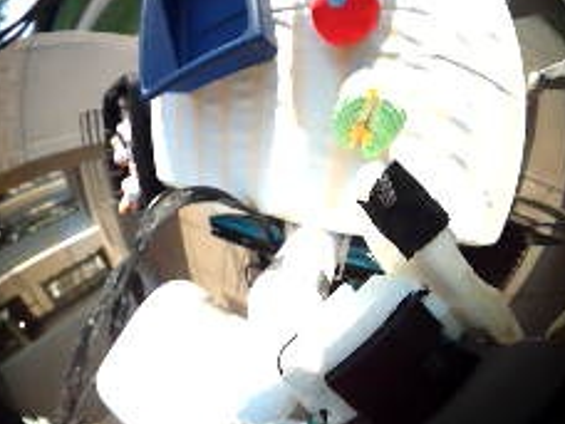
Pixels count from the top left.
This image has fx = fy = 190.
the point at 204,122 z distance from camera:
307 mm
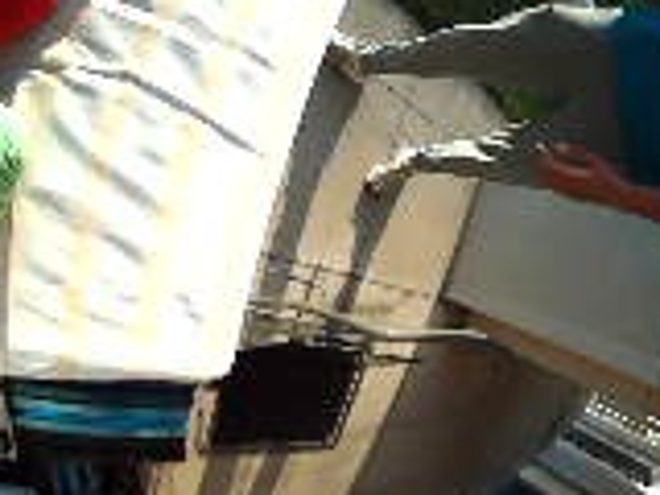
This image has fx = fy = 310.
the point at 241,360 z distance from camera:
607 mm
